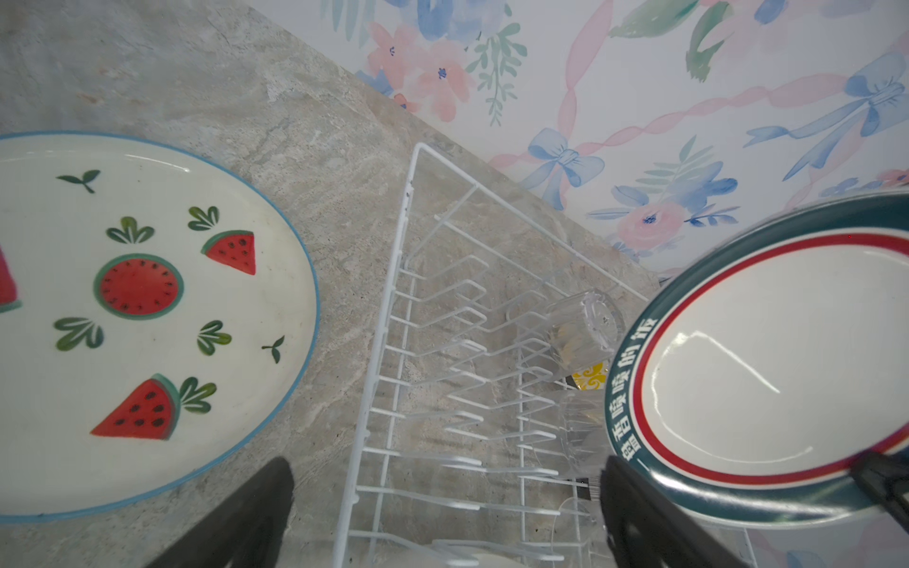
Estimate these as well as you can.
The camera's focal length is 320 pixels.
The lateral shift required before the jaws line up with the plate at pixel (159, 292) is 180 mm to the left.
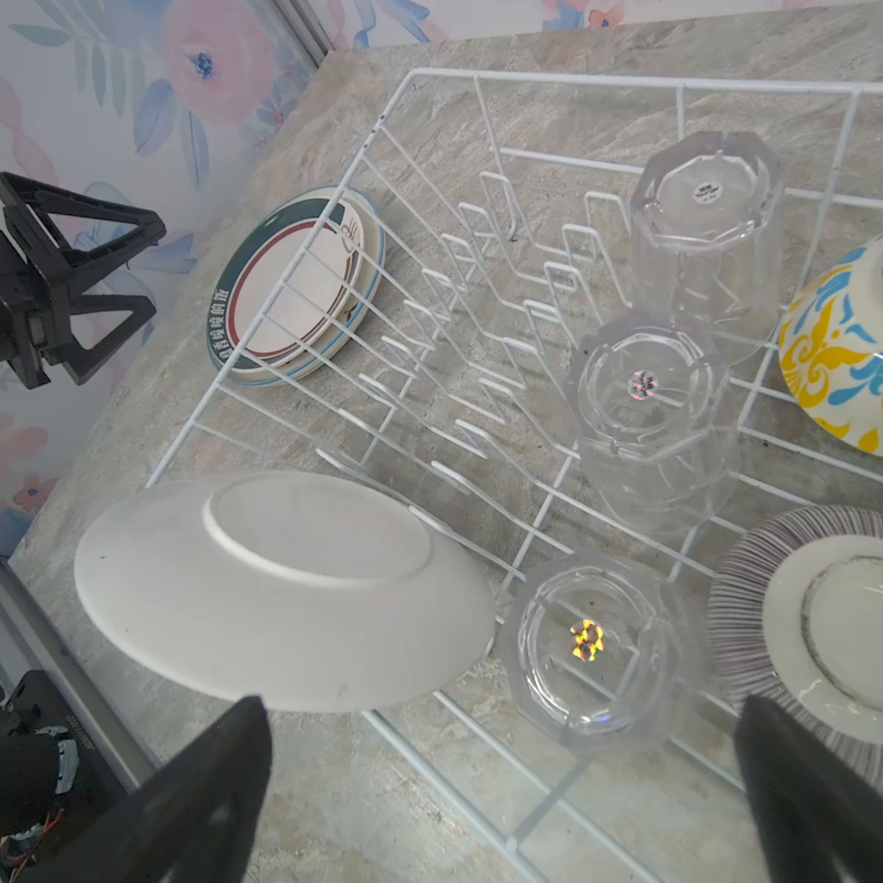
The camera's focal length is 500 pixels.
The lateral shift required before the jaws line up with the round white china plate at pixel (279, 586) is 89 mm to the left.
